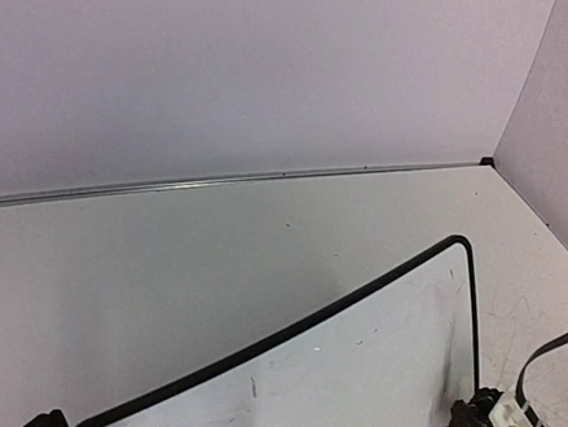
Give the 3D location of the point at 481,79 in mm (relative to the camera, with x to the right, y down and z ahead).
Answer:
(357, -239, 715)

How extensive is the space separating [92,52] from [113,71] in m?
0.039

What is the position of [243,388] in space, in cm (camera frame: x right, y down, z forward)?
(-2.0, 9.2, 22.0)

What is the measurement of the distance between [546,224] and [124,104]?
737 mm

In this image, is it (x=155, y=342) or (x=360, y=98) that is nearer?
(x=155, y=342)

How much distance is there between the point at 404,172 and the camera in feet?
2.453

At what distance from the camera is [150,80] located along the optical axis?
1.810 ft

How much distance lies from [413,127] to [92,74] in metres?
0.525

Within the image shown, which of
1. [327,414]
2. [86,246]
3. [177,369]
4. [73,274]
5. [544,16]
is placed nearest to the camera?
[327,414]

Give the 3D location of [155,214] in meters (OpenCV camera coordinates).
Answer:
(-0.173, 0.001, 0.579)

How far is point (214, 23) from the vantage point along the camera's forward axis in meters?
0.528

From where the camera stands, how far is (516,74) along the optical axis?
731mm

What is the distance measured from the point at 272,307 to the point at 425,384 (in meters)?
0.226

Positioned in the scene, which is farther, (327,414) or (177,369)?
(177,369)

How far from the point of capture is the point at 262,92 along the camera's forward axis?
61.6cm

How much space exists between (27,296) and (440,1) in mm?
697

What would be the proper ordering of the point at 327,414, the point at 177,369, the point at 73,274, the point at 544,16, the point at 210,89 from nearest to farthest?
the point at 327,414, the point at 177,369, the point at 73,274, the point at 210,89, the point at 544,16

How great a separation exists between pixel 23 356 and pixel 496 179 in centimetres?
81.5

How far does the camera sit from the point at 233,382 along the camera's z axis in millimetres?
216

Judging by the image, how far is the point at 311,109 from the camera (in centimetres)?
65.9

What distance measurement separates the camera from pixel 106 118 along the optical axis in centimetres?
56.5

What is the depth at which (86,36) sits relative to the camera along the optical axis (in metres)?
0.484

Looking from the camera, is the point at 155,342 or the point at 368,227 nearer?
the point at 155,342
